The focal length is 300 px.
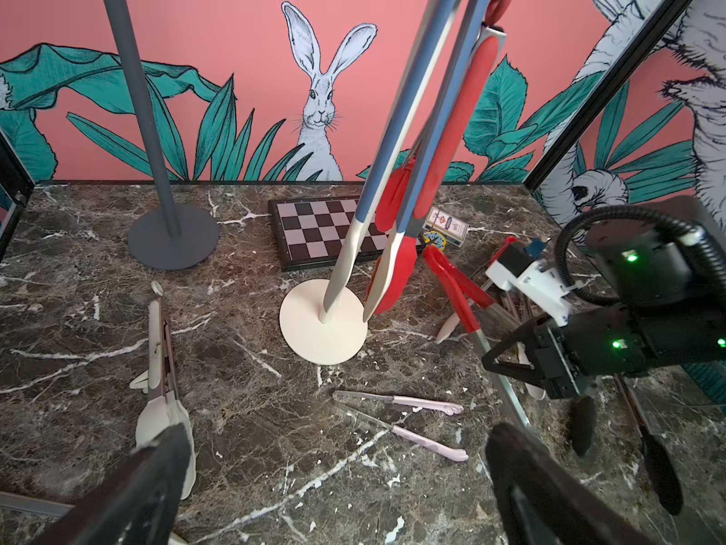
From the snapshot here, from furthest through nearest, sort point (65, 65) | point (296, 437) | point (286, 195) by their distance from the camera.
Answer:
point (286, 195)
point (65, 65)
point (296, 437)

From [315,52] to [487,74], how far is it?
16.72 inches

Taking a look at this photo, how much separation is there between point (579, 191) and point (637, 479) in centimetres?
63.1

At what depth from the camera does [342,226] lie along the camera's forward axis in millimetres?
570

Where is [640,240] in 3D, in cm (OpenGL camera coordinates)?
(20.5, 2.3, -24.9)

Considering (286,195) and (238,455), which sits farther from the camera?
(286,195)

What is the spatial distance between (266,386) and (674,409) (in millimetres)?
678

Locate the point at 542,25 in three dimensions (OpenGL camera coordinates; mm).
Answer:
(348, 452, -622)

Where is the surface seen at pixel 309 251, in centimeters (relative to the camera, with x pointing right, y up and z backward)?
(-9.4, 3.4, -51.4)

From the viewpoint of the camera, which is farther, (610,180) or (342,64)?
(610,180)

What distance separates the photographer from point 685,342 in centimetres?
26.5

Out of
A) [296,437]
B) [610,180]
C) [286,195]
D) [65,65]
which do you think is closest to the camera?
[296,437]

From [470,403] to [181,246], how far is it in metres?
0.51

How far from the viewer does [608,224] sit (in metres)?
0.28

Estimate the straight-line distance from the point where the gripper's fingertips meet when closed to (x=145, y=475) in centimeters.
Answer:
5.1

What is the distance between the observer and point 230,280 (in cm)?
47.2

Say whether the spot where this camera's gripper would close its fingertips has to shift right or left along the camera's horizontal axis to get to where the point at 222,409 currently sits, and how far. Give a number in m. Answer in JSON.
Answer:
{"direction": "left", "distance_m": 0.167}

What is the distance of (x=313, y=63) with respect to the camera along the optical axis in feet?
1.72

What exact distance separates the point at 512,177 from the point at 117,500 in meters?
1.04

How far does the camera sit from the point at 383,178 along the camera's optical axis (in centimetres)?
22.9

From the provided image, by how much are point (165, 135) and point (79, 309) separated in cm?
31.6

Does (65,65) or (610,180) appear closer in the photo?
(65,65)

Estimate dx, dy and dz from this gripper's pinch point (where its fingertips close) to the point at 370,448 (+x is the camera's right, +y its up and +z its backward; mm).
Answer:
(16, -161, -299)

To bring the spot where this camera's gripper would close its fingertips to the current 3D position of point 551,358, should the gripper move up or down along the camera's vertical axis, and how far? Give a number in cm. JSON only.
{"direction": "down", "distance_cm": 2.7}

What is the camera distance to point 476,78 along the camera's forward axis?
7.86 inches

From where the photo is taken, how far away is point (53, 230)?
1.413 feet

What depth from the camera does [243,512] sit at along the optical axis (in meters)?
0.32
